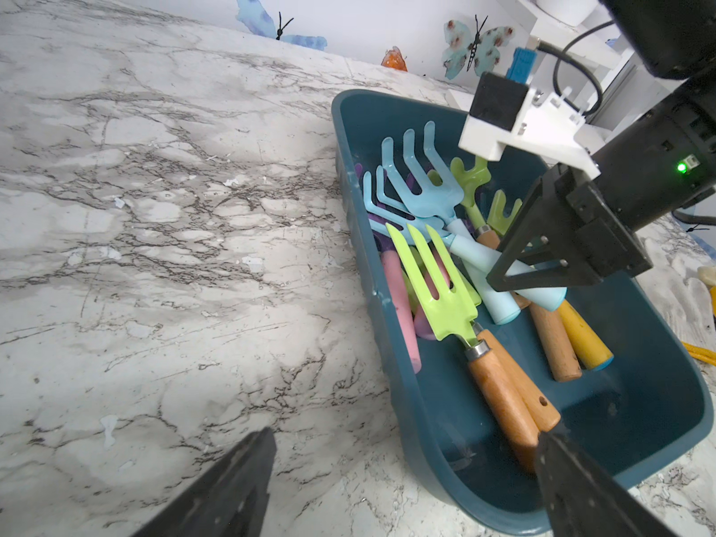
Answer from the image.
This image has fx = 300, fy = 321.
Input: What distance along the pointing axis separates the jaws from the wooden handle near <565, 366> (cm)? Digits only.
Output: 13.1
Input: gripper to the wooden handle near <565, 366>: go left or go right?
Output: right
